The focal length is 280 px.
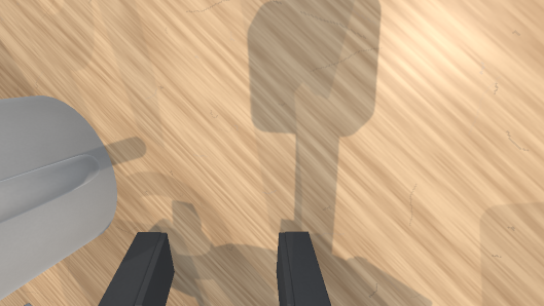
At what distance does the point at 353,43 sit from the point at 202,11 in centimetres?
5.5

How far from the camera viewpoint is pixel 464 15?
78mm

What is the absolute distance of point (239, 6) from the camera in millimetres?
94

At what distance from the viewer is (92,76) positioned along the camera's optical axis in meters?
0.12

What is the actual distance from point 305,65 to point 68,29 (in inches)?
4.29

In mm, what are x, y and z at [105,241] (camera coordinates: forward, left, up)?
(151, 93, -49)

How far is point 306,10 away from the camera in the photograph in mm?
88

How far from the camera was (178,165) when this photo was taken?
12.1cm

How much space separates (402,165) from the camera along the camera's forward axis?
0.09 metres

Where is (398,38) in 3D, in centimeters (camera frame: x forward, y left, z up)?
(8.4, -3.7, 3.4)

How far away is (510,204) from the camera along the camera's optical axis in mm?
89

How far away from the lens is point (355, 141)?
96mm

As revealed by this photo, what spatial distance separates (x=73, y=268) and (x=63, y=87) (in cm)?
11.3

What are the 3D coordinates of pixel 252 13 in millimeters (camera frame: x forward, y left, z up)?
(93, 7, 48)

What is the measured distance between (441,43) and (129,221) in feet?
0.50

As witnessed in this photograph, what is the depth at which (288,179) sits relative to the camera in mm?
107
